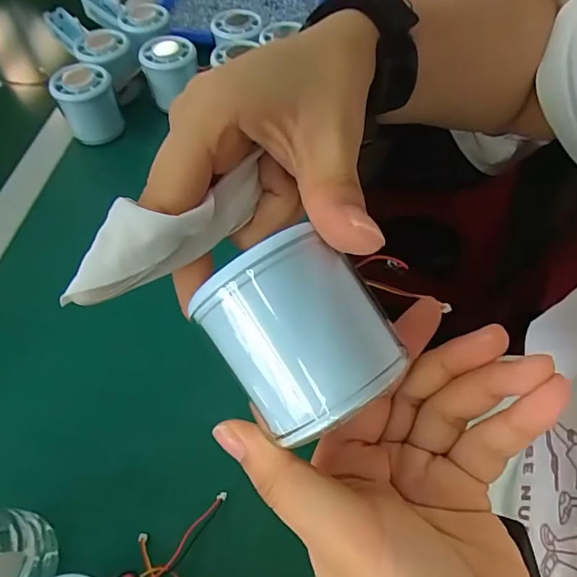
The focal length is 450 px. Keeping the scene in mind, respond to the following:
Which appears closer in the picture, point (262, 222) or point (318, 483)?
point (318, 483)

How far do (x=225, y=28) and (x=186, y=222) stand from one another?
436 mm

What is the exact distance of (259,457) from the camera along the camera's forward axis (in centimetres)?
14.8

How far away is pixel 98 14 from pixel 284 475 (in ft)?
2.088

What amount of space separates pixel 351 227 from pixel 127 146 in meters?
0.444

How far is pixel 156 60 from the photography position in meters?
0.466

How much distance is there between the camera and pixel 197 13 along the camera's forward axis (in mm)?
619

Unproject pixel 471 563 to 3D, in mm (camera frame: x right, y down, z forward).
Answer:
(64, 96, 159)

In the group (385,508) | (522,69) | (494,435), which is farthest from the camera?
(522,69)

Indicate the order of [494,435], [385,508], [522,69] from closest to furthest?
[385,508] < [494,435] < [522,69]

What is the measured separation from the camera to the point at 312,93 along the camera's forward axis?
0.164 metres

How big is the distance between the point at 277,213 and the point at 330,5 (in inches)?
3.97

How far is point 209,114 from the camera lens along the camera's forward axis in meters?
0.151

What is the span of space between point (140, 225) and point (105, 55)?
1.375ft

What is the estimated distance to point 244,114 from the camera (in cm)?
15.4

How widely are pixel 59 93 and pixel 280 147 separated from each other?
375 millimetres

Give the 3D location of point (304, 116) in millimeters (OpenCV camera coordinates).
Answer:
(6, -61, 161)

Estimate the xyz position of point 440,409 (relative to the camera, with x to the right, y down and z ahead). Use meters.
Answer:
(0.061, 0.049, 0.182)

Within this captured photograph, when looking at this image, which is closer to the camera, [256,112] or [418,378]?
[256,112]

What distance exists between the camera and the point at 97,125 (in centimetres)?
46.6

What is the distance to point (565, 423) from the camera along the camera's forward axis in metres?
0.278

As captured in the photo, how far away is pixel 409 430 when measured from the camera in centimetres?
18.6

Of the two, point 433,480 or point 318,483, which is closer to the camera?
point 318,483
